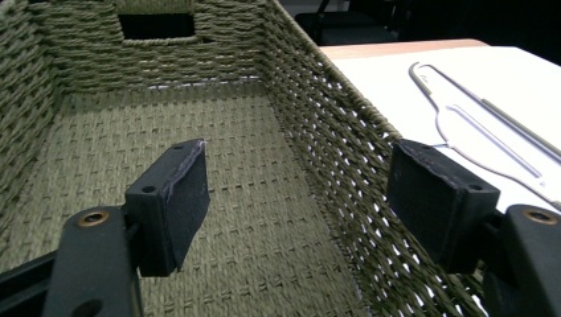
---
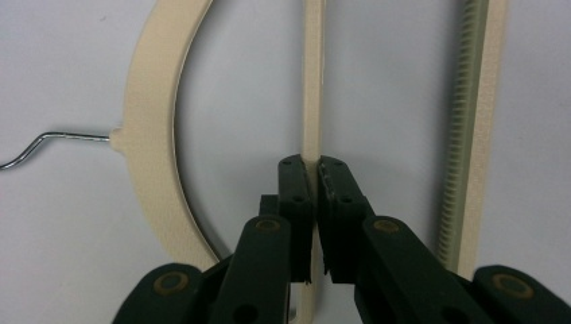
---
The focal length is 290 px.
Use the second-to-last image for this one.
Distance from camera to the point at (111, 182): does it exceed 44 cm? no
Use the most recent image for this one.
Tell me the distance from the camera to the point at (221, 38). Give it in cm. 10.5 cm
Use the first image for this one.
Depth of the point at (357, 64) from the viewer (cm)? 50.1 cm
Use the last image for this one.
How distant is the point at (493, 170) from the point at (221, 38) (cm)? 11.1 cm
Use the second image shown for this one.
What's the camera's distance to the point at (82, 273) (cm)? 12.5 cm
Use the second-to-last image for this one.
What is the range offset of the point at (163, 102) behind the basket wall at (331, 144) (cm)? 13.0 cm
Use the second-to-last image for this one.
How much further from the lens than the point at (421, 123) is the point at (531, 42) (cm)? 54.8 cm
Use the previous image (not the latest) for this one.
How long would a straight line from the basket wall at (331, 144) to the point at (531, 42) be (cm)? 111.3 cm
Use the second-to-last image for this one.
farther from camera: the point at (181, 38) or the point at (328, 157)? the point at (181, 38)
